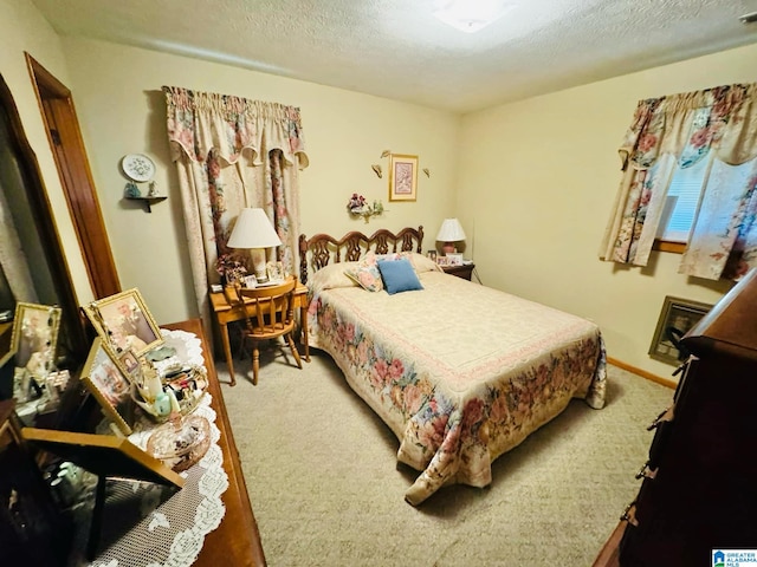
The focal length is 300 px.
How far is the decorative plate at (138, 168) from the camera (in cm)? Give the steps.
Endpoints: (120, 167), (155, 167)
Actual span ≈ 25.7 cm
Span in pixels = 155 − 120 = 35 px
Depth = focal length × actual span ÷ span in pixels = 300 × 25.7 ÷ 35 = 220.3 cm
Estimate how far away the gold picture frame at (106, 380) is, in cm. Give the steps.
Endpoints: (86, 359), (131, 432)
Actual span ≈ 26.6 cm
Span in pixels = √((131 − 86)² + (432 − 359)²) = 86 px
Depth = focal length × actual span ÷ span in pixels = 300 × 26.6 ÷ 86 = 92.8 cm
